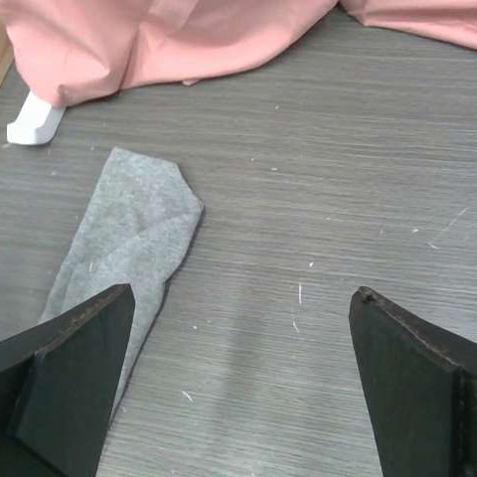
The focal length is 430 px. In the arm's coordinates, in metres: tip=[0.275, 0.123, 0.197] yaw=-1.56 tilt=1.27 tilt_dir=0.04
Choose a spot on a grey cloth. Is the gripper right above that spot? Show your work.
Grey cloth: at (135, 231)
Where the gripper would land: (270, 362)
Gap right in the picture ≈ -0.110 m
Gap up in the picture ≈ 0.109 m
Picture right, in the arm's axes = (cos(yaw), sin(yaw)) = (cos(-1.56), sin(-1.56)) = (0.011, -1.000)
Picture up, in the arm's axes = (-sin(yaw), cos(yaw)) = (1.000, 0.011)
Move = gap right · picture right + gap up · picture up = -0.110 · (0.011, -1.000) + 0.109 · (1.000, 0.011) = (0.108, 0.111) m
Target = tip + move = (0.275, 0.123) + (0.108, 0.111) = (0.383, 0.234) m
Distance to move = √(0.108² + 0.111²) = 0.155 m
Lined up (within 0.02 m)? 0.155 ≥ 0.02, so no
